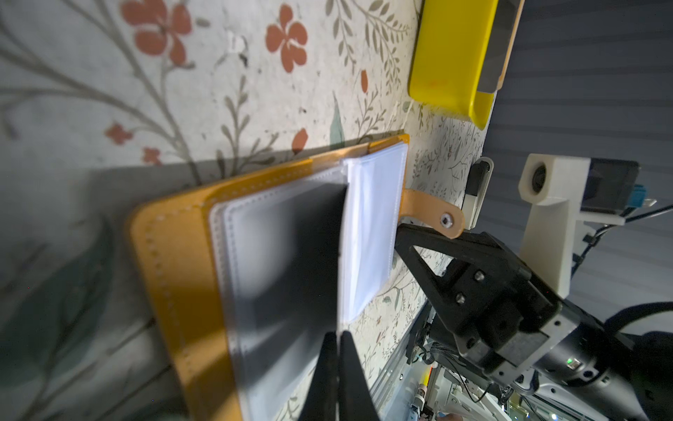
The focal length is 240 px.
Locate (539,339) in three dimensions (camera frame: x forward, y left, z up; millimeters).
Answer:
(141, -122, -72)

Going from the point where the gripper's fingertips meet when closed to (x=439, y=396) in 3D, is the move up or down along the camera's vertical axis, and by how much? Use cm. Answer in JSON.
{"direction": "down", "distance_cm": 82.4}

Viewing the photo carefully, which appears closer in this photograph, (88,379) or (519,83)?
(88,379)

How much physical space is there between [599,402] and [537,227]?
0.392 feet

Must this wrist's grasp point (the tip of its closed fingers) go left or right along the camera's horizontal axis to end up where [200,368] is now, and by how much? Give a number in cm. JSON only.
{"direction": "left", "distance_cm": 3.8}

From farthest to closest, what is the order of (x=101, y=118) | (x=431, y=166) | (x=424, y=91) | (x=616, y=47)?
(x=616, y=47), (x=431, y=166), (x=424, y=91), (x=101, y=118)

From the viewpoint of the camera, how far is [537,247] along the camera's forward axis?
170 mm

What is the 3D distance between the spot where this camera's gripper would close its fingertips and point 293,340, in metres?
0.018

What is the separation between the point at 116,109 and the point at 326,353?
82 millimetres

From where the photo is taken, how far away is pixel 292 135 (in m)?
0.085

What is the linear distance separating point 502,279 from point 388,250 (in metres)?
0.076

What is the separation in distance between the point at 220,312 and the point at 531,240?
0.691 ft

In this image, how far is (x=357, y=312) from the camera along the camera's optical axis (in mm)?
152

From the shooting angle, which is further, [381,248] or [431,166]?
[431,166]

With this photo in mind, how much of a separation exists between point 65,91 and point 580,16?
815 mm

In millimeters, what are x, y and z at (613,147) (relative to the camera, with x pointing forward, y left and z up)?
(497, -585, 124)

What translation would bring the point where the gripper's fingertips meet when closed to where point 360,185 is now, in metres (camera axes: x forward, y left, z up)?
(0.022, -0.013, 0.063)

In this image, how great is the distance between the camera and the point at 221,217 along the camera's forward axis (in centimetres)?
6.1

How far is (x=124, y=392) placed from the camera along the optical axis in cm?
6.0

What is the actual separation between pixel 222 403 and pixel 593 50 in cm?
80.6

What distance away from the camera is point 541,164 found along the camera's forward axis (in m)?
0.161

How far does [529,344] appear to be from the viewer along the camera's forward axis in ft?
0.472

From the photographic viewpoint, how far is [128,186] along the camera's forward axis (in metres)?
0.051

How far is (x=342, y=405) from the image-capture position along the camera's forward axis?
0.063 m

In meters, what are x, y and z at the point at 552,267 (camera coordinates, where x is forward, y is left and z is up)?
(0.154, -0.141, -0.034)

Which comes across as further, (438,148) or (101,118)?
(438,148)

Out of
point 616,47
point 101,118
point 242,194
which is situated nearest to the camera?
point 101,118
